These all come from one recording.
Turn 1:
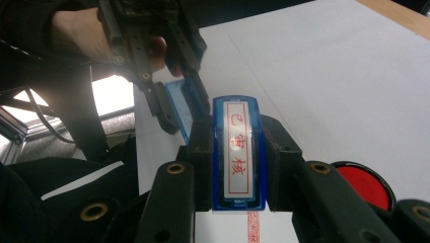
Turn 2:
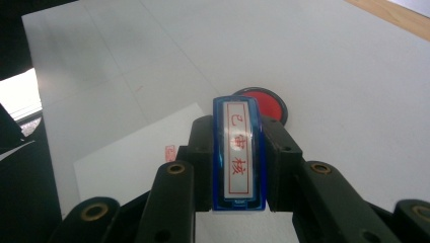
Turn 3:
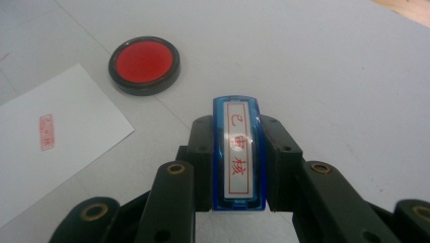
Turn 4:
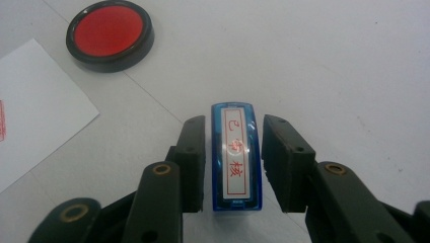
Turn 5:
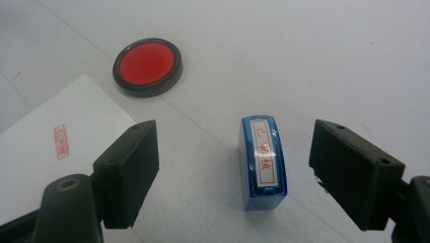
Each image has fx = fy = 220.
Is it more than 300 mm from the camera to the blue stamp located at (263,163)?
No
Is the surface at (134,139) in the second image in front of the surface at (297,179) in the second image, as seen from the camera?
No
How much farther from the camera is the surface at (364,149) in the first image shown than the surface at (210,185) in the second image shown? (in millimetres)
180
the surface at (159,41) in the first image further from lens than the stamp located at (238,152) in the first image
Yes
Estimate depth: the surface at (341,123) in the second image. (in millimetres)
243
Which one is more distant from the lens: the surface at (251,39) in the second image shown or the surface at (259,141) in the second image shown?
surface at (251,39) in the second image shown
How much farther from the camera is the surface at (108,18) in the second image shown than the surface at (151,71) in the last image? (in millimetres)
172
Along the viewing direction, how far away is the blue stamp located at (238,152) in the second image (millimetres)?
82
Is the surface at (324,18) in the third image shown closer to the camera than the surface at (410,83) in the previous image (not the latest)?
No
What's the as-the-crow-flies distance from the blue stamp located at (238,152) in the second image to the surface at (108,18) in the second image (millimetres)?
406
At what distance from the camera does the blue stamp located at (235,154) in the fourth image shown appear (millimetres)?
83
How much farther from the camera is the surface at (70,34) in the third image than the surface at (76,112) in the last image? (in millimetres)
37
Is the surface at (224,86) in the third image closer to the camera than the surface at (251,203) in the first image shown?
No
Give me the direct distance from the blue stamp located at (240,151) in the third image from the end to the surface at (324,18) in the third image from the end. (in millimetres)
267
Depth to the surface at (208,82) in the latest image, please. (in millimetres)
215
